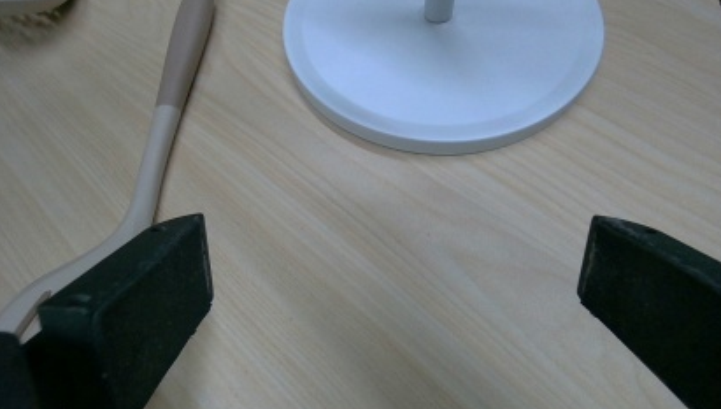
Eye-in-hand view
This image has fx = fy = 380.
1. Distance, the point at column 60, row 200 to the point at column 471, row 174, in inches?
Straight line: 9 inches.
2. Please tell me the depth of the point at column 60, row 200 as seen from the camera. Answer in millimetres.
Roughly 223 millimetres from the viewpoint.
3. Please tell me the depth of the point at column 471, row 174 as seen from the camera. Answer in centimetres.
I'd estimate 21 centimetres.
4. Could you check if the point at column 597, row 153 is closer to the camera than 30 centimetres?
yes
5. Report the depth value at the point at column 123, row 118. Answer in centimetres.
25 centimetres from the camera.
